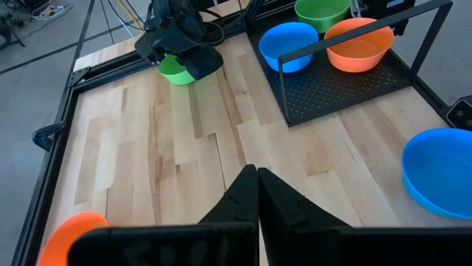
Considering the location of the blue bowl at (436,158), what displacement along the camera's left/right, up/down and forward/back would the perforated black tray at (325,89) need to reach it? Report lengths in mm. right 118, then down 120, then back 118
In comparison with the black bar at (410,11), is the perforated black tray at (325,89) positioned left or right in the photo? left
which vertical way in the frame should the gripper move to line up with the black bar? up
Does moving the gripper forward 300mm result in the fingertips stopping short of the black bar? nope
